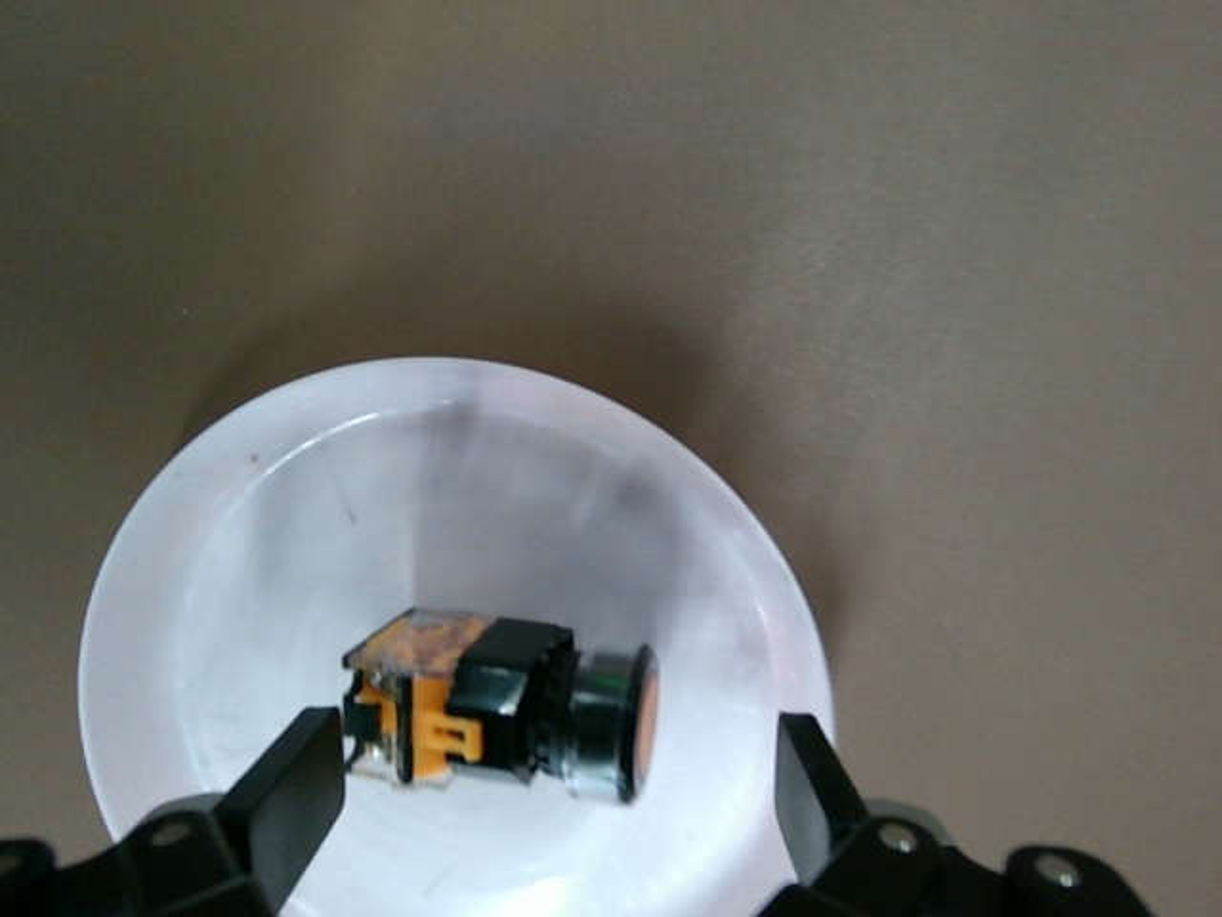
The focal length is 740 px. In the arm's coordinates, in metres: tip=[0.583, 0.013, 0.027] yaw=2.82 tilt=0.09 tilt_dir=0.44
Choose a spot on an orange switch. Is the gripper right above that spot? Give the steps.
Orange switch: at (501, 703)
Where the gripper would land: (567, 730)
Error right in the image ≈ -0.014 m
Error up in the image ≈ 0.009 m
Image right, in the arm's axes = (cos(yaw), sin(yaw)) = (cos(2.82), sin(2.82)) = (-0.949, 0.316)
Image up, in the arm's axes = (-sin(yaw), cos(yaw)) = (-0.316, -0.949)
Move = error right × image right + error up × image up = -0.014 × (-0.949, 0.316) + 0.009 × (-0.316, -0.949) = (0.010, -0.013) m
Goal = tip + move = (0.583, 0.013) + (0.010, -0.013) = (0.593, 0.000) m
Distance to move = √(0.010² + (-0.013)²) = 0.016 m
Lined up (within 0.02 m)? 0.016 < 0.02, so yes
